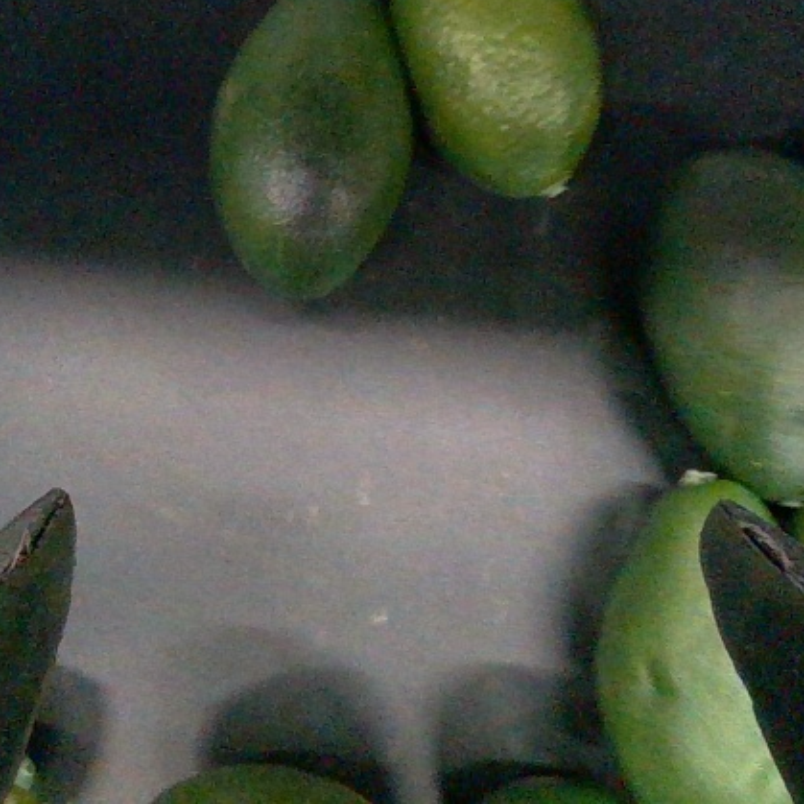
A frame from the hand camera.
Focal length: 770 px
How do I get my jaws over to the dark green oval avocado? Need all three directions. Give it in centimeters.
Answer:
left: 1.3, up: 1.8, forward: 12.9
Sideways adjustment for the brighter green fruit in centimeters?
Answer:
right: 3.9
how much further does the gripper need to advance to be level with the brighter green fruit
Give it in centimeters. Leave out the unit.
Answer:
14.5
